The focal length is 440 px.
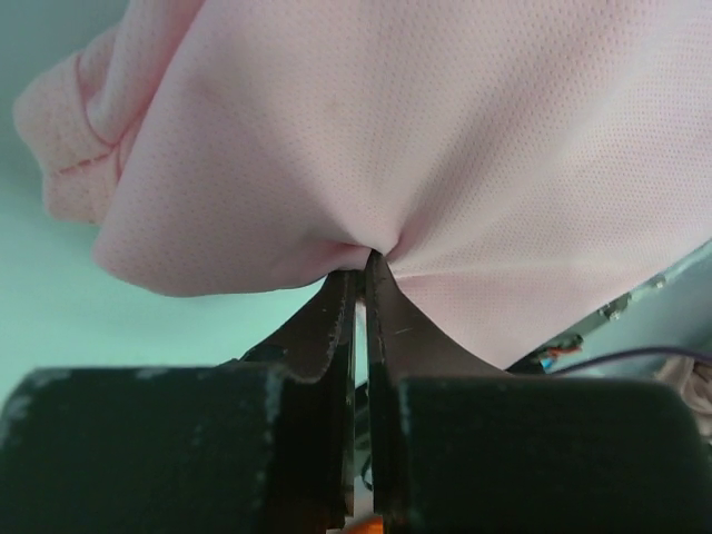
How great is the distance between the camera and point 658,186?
0.492ft

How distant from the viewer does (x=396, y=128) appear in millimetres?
118

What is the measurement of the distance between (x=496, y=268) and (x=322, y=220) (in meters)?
0.071

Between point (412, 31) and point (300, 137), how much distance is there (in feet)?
0.120

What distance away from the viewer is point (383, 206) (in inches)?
5.19

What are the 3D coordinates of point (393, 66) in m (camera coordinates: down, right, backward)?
(-0.050, 0.008, -0.106)

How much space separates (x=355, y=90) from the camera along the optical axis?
107 millimetres

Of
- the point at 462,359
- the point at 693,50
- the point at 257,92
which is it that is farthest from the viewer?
the point at 693,50

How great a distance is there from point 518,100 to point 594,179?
0.046 m

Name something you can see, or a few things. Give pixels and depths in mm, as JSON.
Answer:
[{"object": "pink shirt", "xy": [445, 134], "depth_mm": 122}]

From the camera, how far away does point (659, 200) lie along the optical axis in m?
0.154

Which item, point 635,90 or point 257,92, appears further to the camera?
point 635,90

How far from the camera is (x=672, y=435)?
32 millimetres

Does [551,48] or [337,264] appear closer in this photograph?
[551,48]

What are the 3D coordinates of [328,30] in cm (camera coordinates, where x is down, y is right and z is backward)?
(-5.4, -0.7, -9.7)

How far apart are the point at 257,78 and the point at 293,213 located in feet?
0.119

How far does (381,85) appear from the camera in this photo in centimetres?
10.9

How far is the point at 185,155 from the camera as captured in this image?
0.103 m
